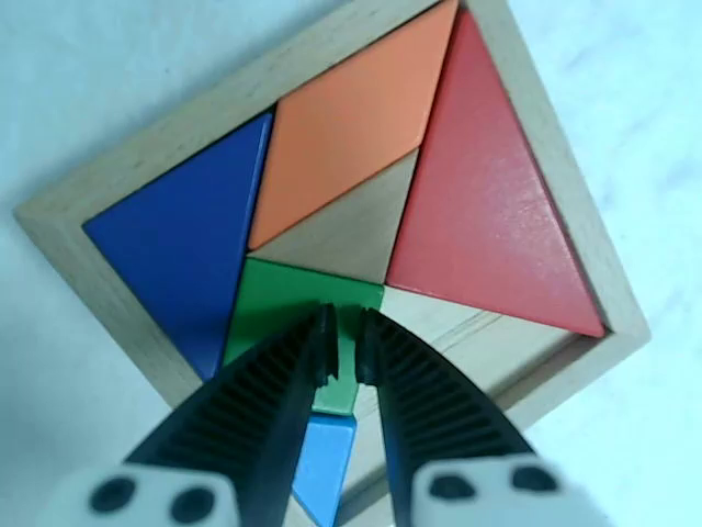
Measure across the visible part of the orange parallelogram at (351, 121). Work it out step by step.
True span ≈ 2.6 cm
Endpoints: (321, 74), (381, 169)
Apparent span = sqrt((381 - 321)^2 + (169 - 74)^2) = 112 px
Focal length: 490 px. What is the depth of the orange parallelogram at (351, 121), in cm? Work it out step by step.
Distance from the camera = focal length * true span / apparent span = 490 * 2.6 / 112 = 11.4 cm
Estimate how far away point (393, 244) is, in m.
0.124
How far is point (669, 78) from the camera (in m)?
0.144
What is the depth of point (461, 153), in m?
0.124
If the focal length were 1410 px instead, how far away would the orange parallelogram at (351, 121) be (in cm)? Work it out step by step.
Distance from the camera = focal length * true span / apparent span = 1410 * 2.6 / 112 = 32.7 cm
